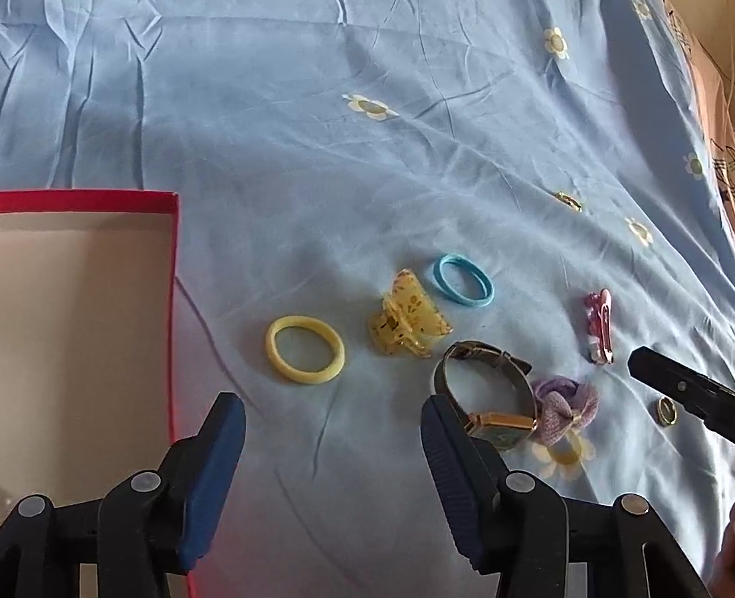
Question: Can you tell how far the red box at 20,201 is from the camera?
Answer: 154 mm

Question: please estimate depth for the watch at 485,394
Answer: 211 mm

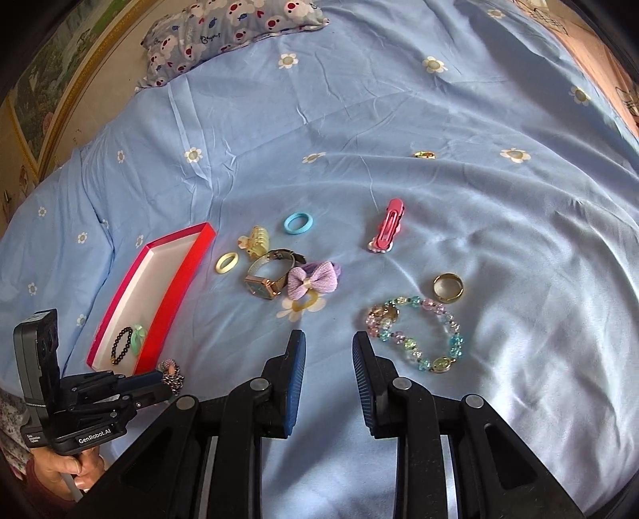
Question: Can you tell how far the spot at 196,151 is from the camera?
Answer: 496 mm

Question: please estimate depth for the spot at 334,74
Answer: 401 mm

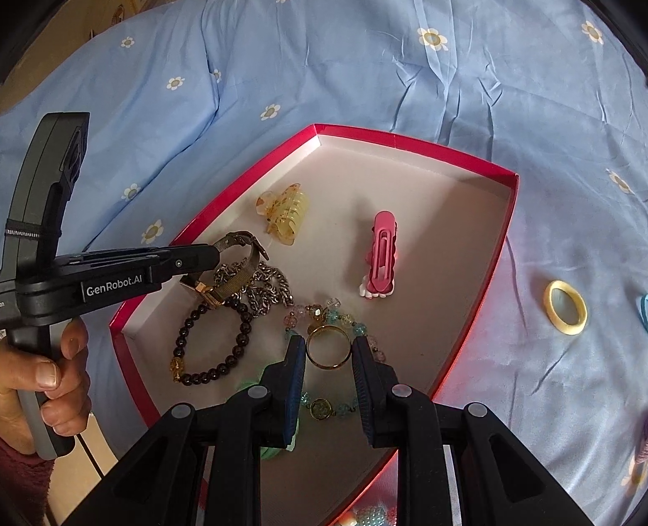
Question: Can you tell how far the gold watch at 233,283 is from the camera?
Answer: 165 mm

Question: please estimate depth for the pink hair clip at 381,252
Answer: 155 mm

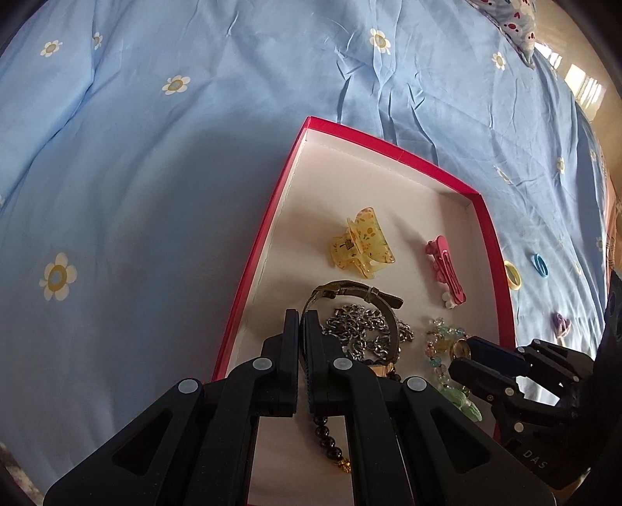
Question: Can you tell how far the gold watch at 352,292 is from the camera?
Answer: 137 mm

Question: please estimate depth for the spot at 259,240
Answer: 125 mm

